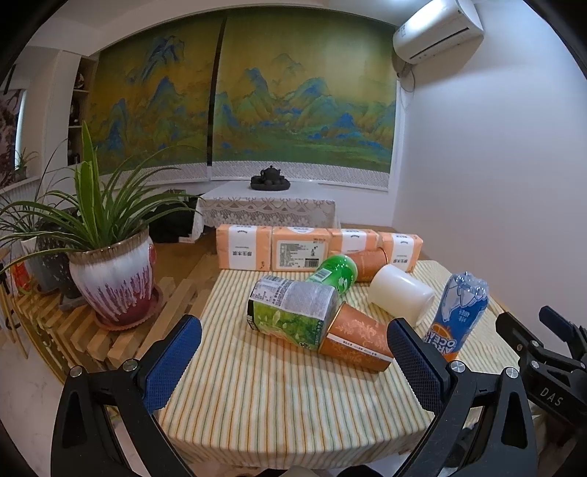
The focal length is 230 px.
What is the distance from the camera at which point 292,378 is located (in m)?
0.233

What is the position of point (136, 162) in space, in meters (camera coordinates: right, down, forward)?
(-1.417, -0.780, 1.548)

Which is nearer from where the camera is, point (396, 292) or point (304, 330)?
point (304, 330)

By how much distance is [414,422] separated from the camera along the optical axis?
0.167m

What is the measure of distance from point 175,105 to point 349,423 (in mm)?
2099

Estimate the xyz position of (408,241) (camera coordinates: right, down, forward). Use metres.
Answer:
(0.252, -0.017, 0.457)

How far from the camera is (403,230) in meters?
1.698

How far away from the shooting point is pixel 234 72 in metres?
1.326

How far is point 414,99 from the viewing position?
1.318 meters

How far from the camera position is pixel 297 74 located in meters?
1.367

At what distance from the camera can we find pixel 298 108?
58.81 inches

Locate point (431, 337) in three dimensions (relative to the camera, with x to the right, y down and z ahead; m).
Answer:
(0.189, 0.122, 0.252)

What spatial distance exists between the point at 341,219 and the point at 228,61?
167.0cm

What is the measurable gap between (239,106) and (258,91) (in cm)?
19.2

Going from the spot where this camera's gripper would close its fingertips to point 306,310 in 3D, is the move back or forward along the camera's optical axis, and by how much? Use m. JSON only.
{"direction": "forward", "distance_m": 0.113}

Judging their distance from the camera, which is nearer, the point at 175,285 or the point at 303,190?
the point at 175,285

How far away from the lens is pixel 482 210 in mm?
832

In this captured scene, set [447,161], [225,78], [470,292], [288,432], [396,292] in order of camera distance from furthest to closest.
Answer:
1. [225,78]
2. [447,161]
3. [396,292]
4. [470,292]
5. [288,432]

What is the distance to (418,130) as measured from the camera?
1.363 m

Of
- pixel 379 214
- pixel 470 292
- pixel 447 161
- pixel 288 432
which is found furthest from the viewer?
pixel 379 214

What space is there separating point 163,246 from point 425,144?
1940mm

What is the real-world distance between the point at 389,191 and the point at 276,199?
1.172 metres

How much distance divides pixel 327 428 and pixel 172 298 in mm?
352

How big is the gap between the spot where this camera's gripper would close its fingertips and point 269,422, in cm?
14.9

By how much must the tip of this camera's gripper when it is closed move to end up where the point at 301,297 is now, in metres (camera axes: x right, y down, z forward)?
(0.008, 0.020, 0.125)

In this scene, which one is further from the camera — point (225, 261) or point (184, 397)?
point (225, 261)

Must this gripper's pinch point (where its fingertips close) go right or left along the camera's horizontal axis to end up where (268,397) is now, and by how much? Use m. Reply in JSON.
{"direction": "left", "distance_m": 0.028}
